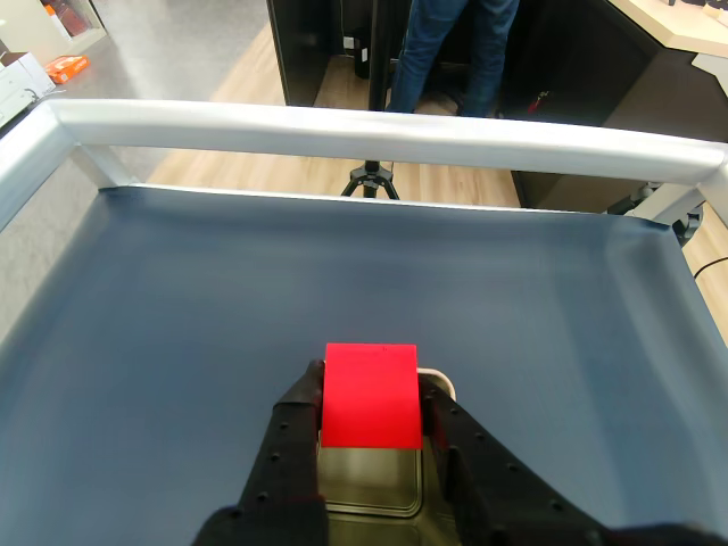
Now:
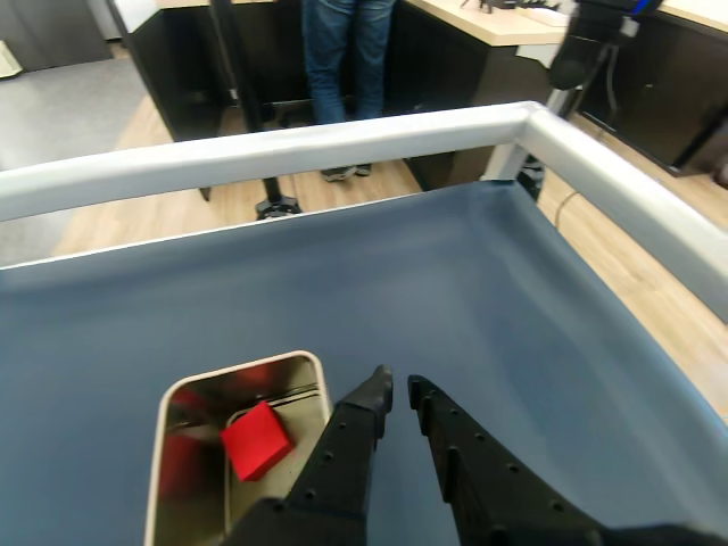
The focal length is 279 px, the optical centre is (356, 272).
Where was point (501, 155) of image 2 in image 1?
[667, 195]
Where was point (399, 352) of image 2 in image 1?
[493, 376]
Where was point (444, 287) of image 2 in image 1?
[556, 324]
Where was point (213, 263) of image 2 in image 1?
[328, 231]
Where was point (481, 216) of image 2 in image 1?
[618, 257]
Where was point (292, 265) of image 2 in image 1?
[401, 255]
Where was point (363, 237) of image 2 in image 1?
[478, 244]
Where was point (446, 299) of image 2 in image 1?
[555, 338]
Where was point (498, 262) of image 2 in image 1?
[625, 315]
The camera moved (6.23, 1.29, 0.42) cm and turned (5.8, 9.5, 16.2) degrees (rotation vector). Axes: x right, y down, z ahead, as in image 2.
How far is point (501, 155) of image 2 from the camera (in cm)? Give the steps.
In image 1: (667, 195)
Lens distortion: small
With the camera's turn undone = (667, 195) rotated by (-5.8, -9.5, -16.2) degrees = (549, 169)
Shift in x = 549 − 501 = 48 px
Pixels from centre = 549 − 356 = 193 px
Depth = (focal length × move right − pixels from centre × move ahead) ÷ shift = (279 × 6.23 − 193 × 0.42) ÷ 48 = (1738.17 − 81.06) ÷ 48 = 1657.11 ÷ 48 = 34.5 cm
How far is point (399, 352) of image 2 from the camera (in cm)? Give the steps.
In image 1: (493, 376)
Lens distortion: small
With the camera's turn undone = (493, 376) rotated by (-5.8, -9.5, -16.2) degrees = (469, 365)
Shift in x = 469 − 399 = 70 px
Pixels from centre = 469 − 356 = 113 px
Depth = (focal length × move right − pixels from centre × move ahead) ÷ shift = (279 × 6.23 − 113 × 0.42) ÷ 70 = (1738.17 − 47.46) ÷ 70 = 1690.71 ÷ 70 = 24.2 cm
